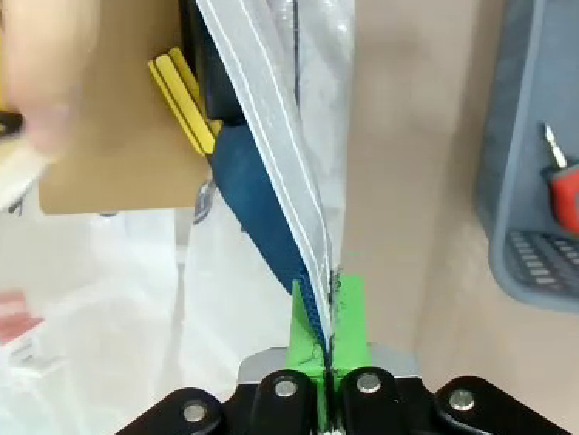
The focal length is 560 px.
<question>Please tell me the depth of the surface at (199,326) as seen from the camera. Tell me briefly.</question>
<answer>Estimated at 380 mm.</answer>
<question>Please tell me the depth of the surface at (471,182) as seen from the camera. Tell me briefly.</question>
<answer>Estimated at 354 mm.</answer>
<question>Please tell me the depth of the surface at (499,71) as seen from the camera. Tell me briefly.</question>
<answer>Estimated at 329 mm.</answer>
<question>Please tell me the depth of the surface at (433,417) as seen from the camera. Tell me briefly.</question>
<answer>Estimated at 99 mm.</answer>
<question>Please tell me the depth of the surface at (411,138) as seen from the camera. Tell me briefly.</question>
<answer>Estimated at 354 mm.</answer>
